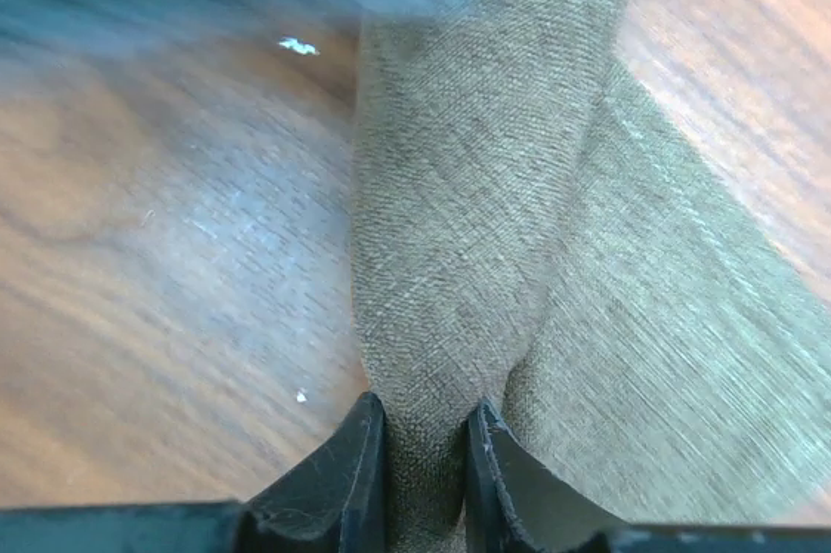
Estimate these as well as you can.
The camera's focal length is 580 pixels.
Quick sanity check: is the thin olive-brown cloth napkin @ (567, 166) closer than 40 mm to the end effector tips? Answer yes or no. no
